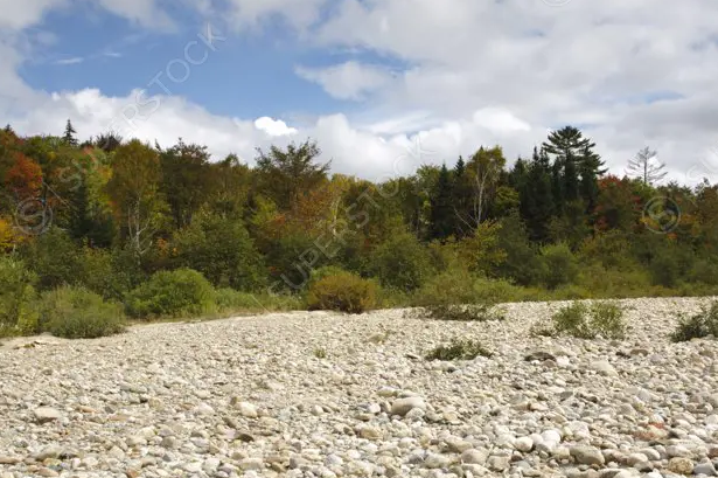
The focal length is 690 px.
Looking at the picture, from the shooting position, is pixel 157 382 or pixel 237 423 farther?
pixel 157 382

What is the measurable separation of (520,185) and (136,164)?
1627 centimetres

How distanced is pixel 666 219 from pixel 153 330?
2429 cm

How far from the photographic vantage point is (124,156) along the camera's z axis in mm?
28959

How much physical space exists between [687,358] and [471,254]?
54.2 feet

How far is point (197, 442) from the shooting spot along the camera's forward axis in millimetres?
4953

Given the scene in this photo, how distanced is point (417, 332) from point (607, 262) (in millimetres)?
15633

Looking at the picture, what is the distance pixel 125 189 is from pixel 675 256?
20559 millimetres

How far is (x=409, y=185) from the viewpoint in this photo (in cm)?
3309

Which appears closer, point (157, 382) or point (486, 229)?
point (157, 382)

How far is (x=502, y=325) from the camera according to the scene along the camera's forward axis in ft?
37.0

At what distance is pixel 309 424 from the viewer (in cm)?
544

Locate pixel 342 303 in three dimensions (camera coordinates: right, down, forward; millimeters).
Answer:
(-332, 1445, 15532)

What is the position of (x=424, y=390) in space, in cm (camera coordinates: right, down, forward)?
(62, 143, 642)

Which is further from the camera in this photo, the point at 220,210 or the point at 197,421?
the point at 220,210

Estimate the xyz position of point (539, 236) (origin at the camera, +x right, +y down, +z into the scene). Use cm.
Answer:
(795, -9, 2975)

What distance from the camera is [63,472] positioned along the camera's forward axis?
428 centimetres

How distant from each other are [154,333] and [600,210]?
24.5m

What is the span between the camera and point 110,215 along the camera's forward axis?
2954 centimetres

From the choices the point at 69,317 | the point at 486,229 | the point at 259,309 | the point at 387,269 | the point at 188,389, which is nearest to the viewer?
the point at 188,389

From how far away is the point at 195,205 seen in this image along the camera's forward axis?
105ft

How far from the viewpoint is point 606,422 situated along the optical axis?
5017mm

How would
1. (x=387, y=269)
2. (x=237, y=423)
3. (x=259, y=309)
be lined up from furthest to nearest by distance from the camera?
1. (x=387, y=269)
2. (x=259, y=309)
3. (x=237, y=423)
